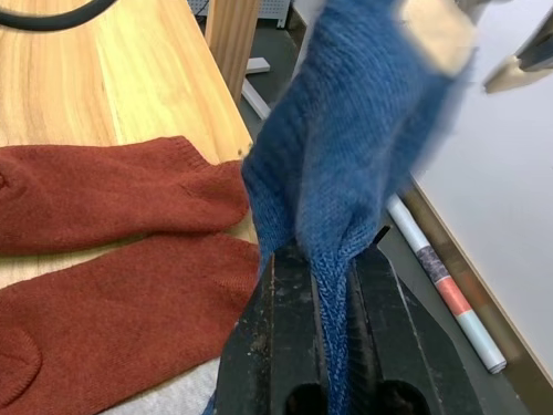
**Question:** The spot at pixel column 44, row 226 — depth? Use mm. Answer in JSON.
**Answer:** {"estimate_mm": 258}

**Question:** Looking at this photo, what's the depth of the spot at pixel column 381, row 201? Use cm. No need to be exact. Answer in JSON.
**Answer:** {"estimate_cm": 9}

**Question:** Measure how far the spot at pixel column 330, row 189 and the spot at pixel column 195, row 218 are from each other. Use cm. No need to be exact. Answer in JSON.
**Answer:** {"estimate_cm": 22}

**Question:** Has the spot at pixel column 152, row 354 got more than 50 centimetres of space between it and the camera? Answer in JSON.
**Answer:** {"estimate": false}

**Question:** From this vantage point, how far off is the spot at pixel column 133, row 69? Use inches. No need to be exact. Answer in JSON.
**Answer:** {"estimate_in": 15}

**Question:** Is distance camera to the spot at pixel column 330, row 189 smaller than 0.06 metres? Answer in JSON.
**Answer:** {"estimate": false}

